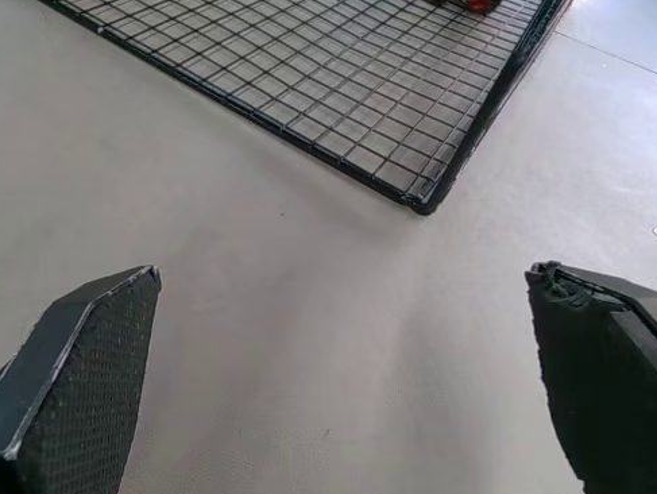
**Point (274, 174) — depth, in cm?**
17.7 cm, roughly.

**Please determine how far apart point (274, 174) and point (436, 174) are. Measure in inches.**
That's roughly 2.5 in.

